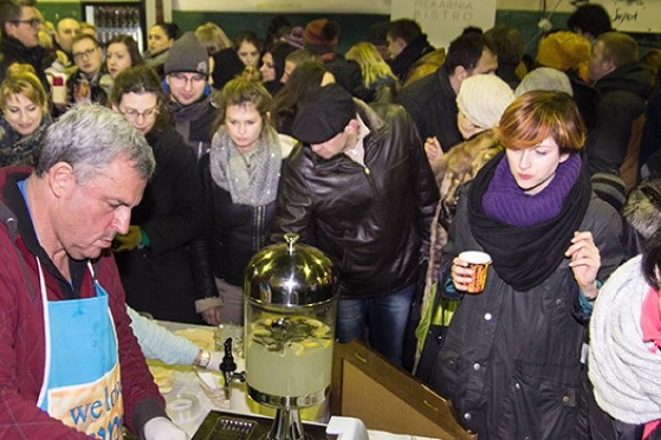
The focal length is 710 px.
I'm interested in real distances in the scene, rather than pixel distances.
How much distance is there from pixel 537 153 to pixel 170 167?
168 centimetres

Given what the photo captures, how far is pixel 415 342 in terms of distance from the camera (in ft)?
10.9

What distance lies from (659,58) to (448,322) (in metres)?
4.58

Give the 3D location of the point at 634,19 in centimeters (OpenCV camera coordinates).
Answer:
(295, -195, 723)

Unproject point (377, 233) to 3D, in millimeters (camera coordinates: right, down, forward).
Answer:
(195, 58, 2992)

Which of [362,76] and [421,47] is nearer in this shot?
[362,76]

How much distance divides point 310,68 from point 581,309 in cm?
177

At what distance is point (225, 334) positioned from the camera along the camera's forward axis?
8.05 feet

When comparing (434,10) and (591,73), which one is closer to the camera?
(591,73)

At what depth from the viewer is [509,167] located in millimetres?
2275

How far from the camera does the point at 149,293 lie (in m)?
3.26

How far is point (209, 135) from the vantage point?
347 cm

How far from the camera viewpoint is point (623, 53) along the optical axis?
187 inches

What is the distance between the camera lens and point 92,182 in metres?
1.44

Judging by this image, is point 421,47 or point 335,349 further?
point 421,47

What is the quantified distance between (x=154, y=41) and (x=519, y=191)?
433cm

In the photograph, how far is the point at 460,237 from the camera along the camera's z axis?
7.67 feet

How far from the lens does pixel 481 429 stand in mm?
2207

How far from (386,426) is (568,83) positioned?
2215mm

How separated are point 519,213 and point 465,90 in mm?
1092

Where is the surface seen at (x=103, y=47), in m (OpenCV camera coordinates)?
(-2.28, -1.72, 7.14)

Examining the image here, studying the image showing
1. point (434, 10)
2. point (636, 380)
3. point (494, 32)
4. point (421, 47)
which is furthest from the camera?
point (434, 10)

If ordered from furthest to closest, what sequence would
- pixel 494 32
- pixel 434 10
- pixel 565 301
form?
pixel 434 10 → pixel 494 32 → pixel 565 301
